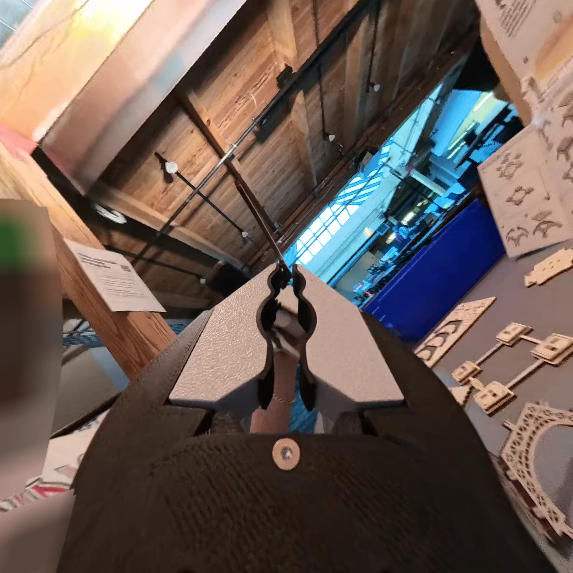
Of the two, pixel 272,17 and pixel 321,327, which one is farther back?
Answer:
pixel 272,17
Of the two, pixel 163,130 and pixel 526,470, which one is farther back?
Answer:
pixel 163,130
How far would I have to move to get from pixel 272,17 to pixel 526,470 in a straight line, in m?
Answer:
approximately 3.69 metres
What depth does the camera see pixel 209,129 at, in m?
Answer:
approximately 2.60 metres
